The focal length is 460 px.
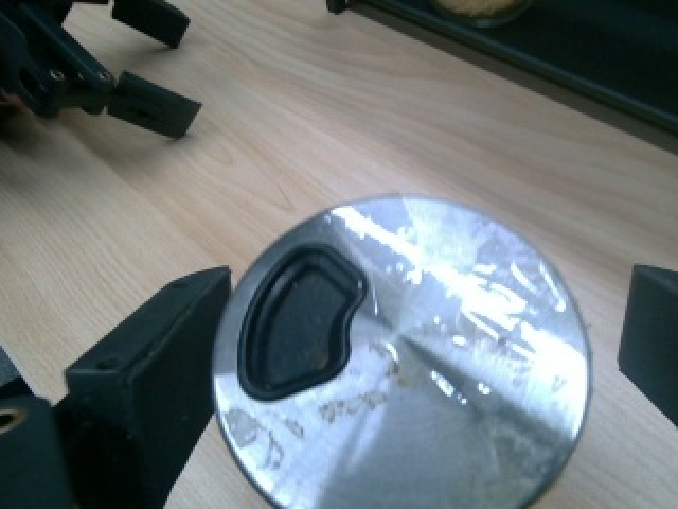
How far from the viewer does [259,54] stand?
0.282 metres

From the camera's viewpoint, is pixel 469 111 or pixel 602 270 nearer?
pixel 602 270

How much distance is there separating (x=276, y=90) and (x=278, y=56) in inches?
1.32

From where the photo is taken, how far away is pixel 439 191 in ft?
0.661

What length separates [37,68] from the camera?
0.600 feet

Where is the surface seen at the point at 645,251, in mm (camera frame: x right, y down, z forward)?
(121, -1, 171)

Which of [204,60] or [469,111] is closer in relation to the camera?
[469,111]

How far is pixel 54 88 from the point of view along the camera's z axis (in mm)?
184

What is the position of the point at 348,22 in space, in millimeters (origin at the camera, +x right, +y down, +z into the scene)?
(7, -148, 293)

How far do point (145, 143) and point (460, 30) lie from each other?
178 mm

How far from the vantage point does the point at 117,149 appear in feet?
0.792

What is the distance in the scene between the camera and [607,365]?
0.147 meters

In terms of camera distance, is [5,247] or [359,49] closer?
[5,247]

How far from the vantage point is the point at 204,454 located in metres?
0.147

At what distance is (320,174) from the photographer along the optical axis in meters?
0.216

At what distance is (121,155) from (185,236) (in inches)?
2.69

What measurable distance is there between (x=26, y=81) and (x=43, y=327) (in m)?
0.095
